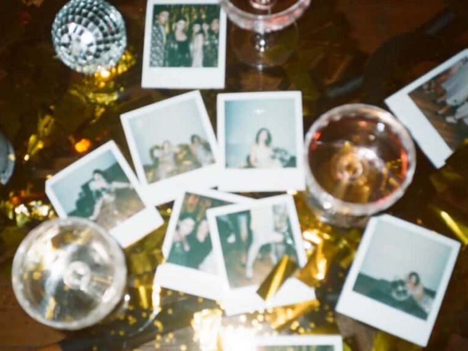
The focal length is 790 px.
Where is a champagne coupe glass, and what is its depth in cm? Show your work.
Location: (356, 164)
Endpoints: (331, 223), (381, 108)
Size in pixels = √((381 - 331)² + (223 - 108)²) = 125 px
True size ≈ 11.8 cm
Depth = focal length · true size / size in pixels = 790 · 11.8 / 125 = 74.6 cm
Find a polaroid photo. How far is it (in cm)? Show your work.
Location: (398, 278)
Endpoints: (382, 329), (415, 225)
Size in pixels = √((415 - 382)² + (329 - 225)²) = 109 px
True size ≈ 10.3 cm
Depth = focal length · true size / size in pixels = 790 · 10.3 / 109 = 74.7 cm
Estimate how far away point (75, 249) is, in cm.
74.0
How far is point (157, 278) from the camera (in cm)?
75.8
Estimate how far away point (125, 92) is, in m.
0.80
